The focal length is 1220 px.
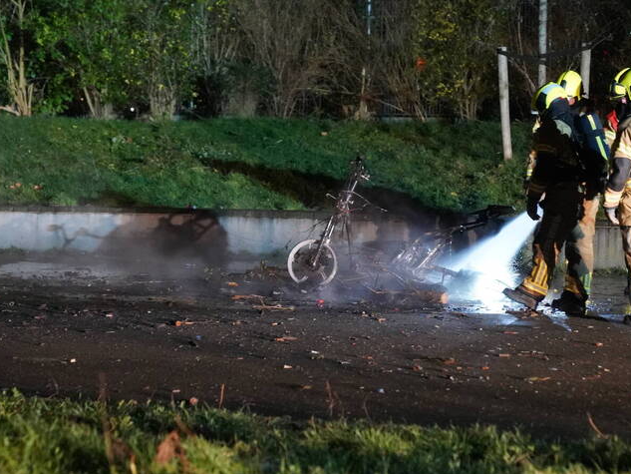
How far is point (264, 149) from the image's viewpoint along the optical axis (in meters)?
19.7

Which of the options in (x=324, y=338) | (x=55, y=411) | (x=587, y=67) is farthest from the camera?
(x=587, y=67)

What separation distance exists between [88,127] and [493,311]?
1230 cm

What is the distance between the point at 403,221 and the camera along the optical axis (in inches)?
562

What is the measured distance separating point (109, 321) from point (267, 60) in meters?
14.7

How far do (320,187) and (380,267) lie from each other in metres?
5.50

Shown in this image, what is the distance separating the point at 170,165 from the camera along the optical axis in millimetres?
18496

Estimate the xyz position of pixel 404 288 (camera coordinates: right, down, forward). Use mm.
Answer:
(855, 500, 11693)

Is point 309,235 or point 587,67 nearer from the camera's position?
point 309,235

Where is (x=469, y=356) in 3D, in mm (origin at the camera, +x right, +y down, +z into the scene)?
(1010, 788, 7957)

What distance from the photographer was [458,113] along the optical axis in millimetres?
22103

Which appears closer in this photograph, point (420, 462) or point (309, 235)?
point (420, 462)

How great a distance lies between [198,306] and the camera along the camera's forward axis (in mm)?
10550

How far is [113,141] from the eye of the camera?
20021 millimetres

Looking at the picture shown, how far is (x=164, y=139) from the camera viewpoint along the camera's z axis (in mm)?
20223

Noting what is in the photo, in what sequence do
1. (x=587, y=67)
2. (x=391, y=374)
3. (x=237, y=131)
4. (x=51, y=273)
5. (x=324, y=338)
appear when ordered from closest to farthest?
(x=391, y=374), (x=324, y=338), (x=51, y=273), (x=587, y=67), (x=237, y=131)

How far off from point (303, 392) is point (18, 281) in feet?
20.9

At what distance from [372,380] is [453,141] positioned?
42.3ft

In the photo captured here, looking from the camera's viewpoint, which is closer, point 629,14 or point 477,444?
point 477,444

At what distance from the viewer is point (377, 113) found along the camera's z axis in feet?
75.7

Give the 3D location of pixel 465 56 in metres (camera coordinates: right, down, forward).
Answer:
(2.70, -3.26, 21.88)

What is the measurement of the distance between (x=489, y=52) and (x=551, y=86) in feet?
39.5

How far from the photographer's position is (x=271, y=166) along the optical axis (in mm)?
18532
